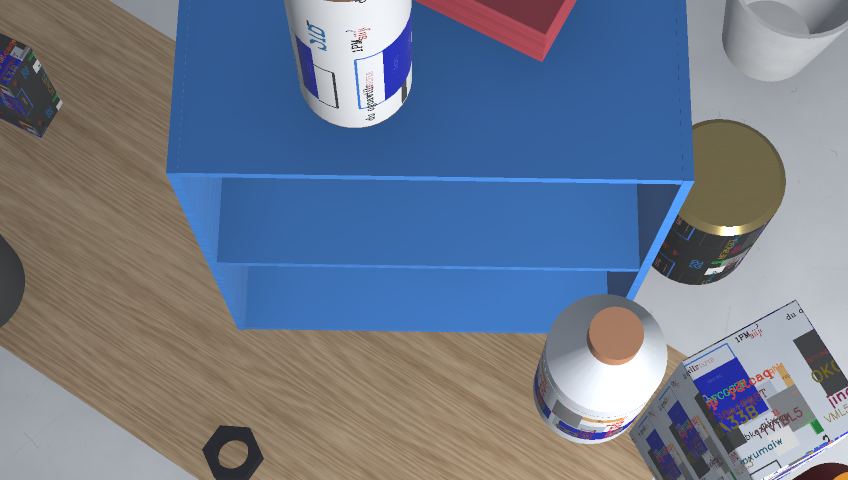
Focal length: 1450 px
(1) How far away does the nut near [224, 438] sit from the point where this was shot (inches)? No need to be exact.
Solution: 36 inches
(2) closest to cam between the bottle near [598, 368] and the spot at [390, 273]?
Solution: the bottle near [598, 368]
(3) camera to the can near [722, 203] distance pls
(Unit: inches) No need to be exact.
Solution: 34 inches
